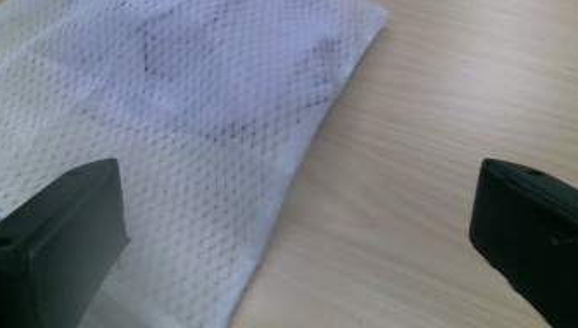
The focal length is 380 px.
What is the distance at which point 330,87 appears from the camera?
0.805ft

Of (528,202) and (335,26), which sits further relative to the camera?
(335,26)

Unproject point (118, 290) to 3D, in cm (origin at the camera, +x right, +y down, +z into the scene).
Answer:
(-8.4, 6.2, 18.1)

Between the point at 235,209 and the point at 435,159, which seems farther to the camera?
the point at 435,159

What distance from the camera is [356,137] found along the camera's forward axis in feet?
0.843

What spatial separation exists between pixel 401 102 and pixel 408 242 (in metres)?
0.106

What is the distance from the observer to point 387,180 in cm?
23.9

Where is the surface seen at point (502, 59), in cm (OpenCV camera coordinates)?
(16.7, -8.2, 30.1)

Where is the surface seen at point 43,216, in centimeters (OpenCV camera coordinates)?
(-4.3, 0.9, 6.3)

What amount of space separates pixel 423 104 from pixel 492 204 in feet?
0.652

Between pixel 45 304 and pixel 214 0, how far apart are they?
9.18 inches

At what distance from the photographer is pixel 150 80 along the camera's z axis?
24.0cm

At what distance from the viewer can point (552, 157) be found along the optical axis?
252 millimetres

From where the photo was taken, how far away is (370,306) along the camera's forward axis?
19.8 cm

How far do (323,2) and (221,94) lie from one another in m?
0.117

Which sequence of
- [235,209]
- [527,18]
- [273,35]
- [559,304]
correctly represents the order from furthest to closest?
1. [527,18]
2. [273,35]
3. [235,209]
4. [559,304]

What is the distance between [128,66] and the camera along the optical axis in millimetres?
246

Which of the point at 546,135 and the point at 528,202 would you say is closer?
the point at 528,202

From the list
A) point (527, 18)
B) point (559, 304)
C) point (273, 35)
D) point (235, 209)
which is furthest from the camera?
point (527, 18)

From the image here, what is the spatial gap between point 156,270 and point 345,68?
17.7 centimetres

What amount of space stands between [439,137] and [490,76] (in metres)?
0.077

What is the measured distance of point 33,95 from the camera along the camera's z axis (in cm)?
24.8

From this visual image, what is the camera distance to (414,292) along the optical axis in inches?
8.00
